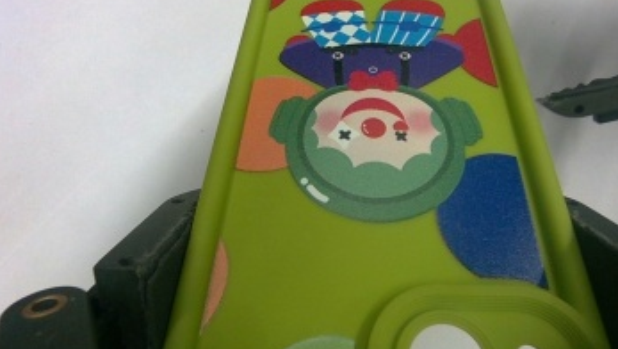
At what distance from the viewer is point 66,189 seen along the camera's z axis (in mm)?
180

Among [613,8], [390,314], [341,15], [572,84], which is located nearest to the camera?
[390,314]

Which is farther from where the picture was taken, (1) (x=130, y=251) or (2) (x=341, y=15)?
(2) (x=341, y=15)

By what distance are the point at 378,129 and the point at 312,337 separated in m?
0.044

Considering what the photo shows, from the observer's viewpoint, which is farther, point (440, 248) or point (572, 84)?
point (572, 84)

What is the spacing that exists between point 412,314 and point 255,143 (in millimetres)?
46

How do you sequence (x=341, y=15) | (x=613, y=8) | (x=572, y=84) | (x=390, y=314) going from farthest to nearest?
1. (x=613, y=8)
2. (x=572, y=84)
3. (x=341, y=15)
4. (x=390, y=314)

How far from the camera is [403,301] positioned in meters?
0.062

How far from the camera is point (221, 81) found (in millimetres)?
212

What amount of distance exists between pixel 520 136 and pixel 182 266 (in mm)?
72

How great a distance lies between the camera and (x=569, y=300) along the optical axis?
6.2 cm

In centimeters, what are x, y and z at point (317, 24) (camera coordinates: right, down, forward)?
(0.3, -4.0, 10.3)

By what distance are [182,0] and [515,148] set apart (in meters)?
0.222

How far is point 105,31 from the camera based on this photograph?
22.5cm

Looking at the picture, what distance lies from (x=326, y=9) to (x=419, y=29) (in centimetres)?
2.6

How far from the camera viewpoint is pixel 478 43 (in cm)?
9.5

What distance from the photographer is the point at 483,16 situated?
0.100m

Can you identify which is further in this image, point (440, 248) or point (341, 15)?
point (341, 15)

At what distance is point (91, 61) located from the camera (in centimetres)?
21.5

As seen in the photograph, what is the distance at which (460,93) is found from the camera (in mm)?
87

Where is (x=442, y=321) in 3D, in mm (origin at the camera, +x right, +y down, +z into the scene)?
(21, 24, 60)

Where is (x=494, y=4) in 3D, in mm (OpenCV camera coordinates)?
(49, -45, 100)
